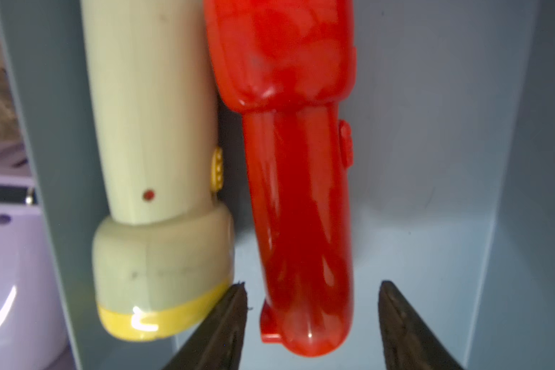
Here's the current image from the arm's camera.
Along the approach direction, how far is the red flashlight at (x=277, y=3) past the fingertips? 1.1 cm from the fingertips.
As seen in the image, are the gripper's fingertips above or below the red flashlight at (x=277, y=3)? The gripper's fingertips appear below the red flashlight at (x=277, y=3) in the image.
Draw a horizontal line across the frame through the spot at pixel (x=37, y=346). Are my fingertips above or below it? The fingertips appear above the spot at pixel (x=37, y=346) in the frame.
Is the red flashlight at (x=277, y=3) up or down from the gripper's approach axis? Shift up.
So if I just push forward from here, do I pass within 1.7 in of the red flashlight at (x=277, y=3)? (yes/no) no
